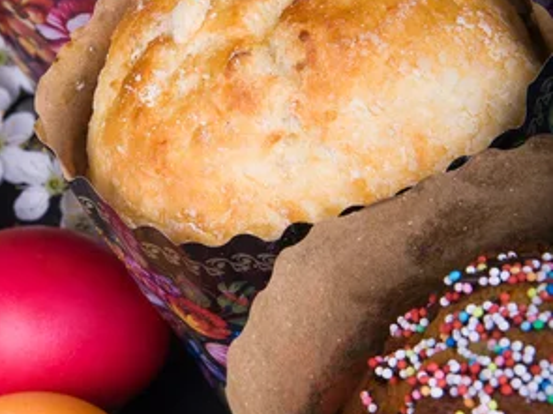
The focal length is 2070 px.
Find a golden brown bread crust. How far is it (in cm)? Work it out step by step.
Location: (298, 83)
Edges: (89, 139), (523, 27)
Apparent size = sqrt((523 - 89)**2 + (139 - 27)**2) = 448 px
Physical size ~ 8.9 cm
Depth = focal length * physical size / apparent size = 2070 * 8.9 / 448 = 41.1 cm
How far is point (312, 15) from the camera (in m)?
0.41
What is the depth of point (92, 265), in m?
0.47
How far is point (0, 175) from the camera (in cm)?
53.0
